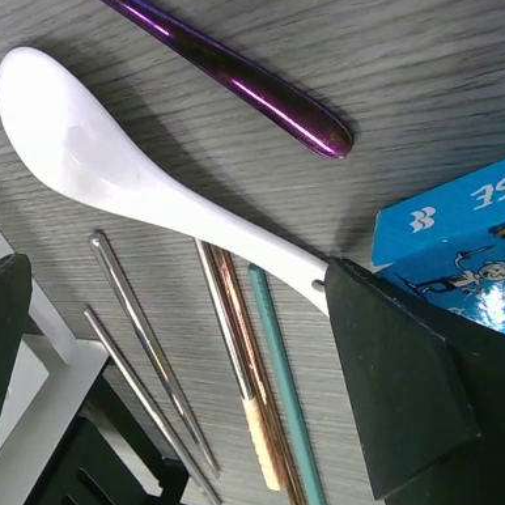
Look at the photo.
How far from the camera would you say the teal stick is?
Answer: approximately 24.6 centimeters
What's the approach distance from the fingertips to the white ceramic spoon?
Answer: approximately 2.3 centimeters
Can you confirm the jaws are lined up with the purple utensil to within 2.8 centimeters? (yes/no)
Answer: no
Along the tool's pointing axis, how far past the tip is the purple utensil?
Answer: approximately 1.6 centimeters
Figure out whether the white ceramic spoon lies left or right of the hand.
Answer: left
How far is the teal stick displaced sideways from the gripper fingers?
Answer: right 6.4 centimeters
